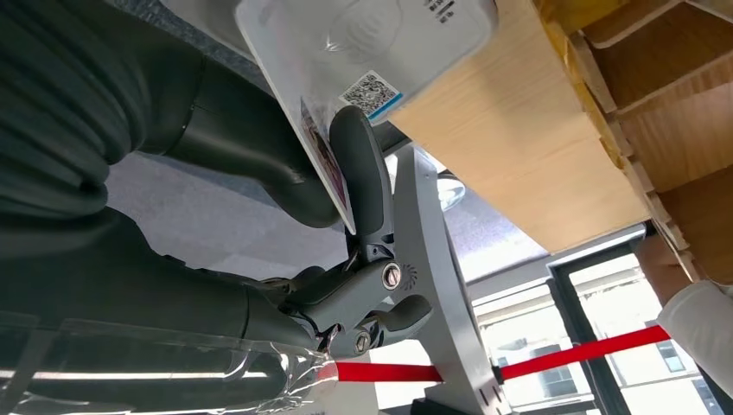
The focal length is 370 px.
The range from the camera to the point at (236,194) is 1.6m.
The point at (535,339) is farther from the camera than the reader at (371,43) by 3.1m.
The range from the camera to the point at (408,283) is 1.3m.
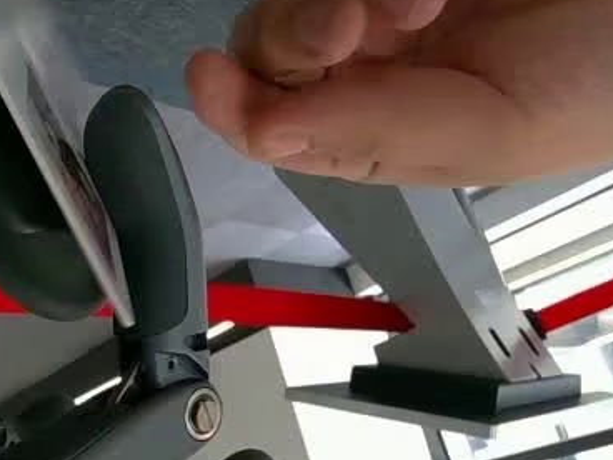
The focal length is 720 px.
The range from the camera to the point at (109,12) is 1.5m.
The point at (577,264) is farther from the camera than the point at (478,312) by 2.3m.
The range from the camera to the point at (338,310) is 1.0m.
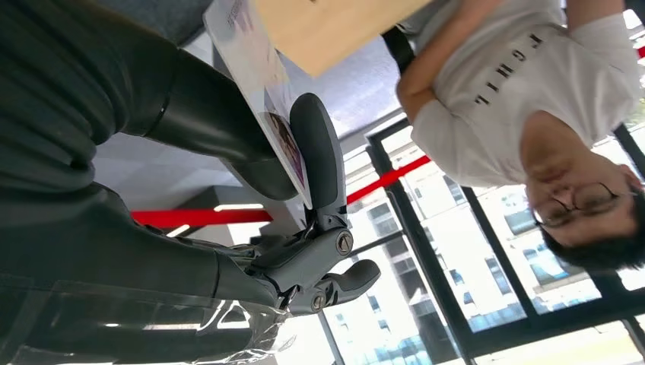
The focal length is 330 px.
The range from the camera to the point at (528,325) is 2.8m.
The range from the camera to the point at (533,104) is 0.7m.
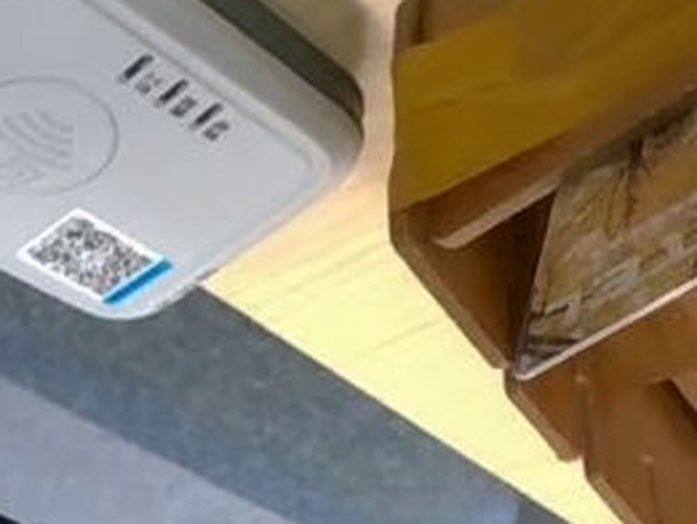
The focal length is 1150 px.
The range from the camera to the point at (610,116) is 0.2m.
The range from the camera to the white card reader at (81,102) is 0.2m.
